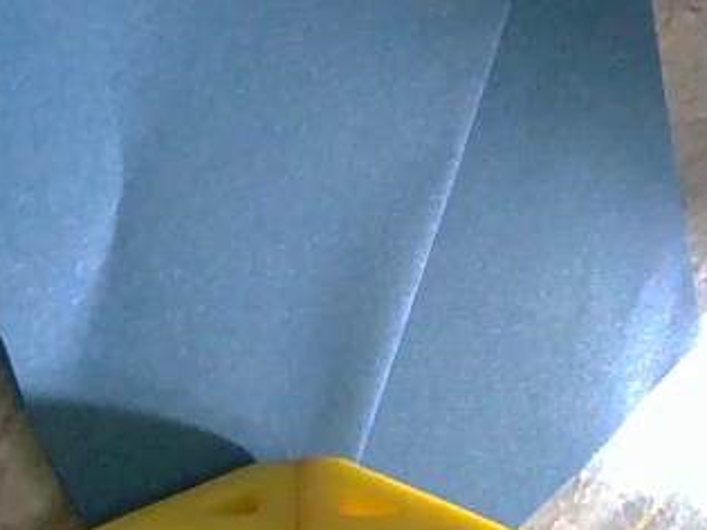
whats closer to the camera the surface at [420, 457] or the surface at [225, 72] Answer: the surface at [225, 72]
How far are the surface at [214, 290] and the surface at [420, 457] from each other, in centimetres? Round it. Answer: 4 cm
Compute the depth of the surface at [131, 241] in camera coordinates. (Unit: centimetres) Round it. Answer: 8 cm
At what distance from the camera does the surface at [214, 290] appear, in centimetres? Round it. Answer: 8 cm
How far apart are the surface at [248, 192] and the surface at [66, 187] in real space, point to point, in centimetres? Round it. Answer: 2 cm
